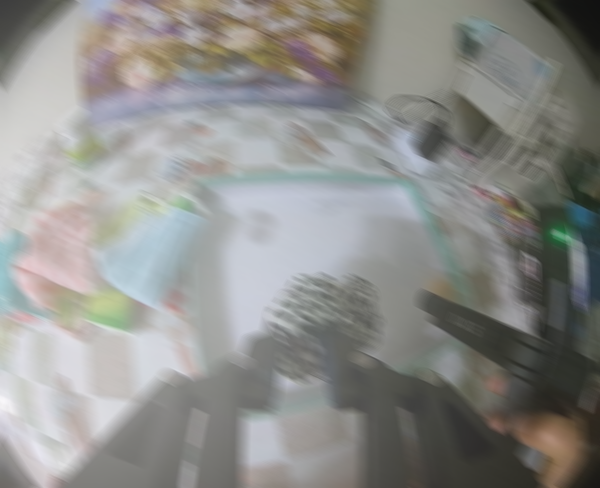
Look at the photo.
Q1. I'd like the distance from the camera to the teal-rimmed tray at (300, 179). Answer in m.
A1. In this image, the depth of the teal-rimmed tray at (300, 179) is roughly 0.267 m.

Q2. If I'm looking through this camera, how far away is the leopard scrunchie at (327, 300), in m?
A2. In this image, the depth of the leopard scrunchie at (327, 300) is roughly 0.112 m.

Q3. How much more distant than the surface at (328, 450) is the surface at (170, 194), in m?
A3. Taking the surface at (328, 450) as the reference, the surface at (170, 194) is farther away by 0.098 m.

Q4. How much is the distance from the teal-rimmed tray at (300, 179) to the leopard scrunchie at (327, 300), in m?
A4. The distance separating the teal-rimmed tray at (300, 179) and the leopard scrunchie at (327, 300) is roughly 0.193 m.

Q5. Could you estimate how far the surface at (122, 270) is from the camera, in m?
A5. Relative to the camera, the surface at (122, 270) sits at a depth of 0.140 m.

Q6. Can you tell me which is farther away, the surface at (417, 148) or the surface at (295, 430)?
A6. Out of the surface at (417, 148) and the surface at (295, 430), the one further from the camera is the surface at (417, 148).

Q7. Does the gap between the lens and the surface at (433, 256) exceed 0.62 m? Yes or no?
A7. No

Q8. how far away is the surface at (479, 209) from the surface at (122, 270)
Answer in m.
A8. The real-world distance between the surface at (122, 270) and the surface at (479, 209) is approximately 0.615 m.

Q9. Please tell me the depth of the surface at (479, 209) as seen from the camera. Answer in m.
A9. From the viewpoint of this photo, the surface at (479, 209) is 0.397 m away.

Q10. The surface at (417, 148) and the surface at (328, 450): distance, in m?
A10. From the surface at (417, 148) to the surface at (328, 450) it is 0.485 m.

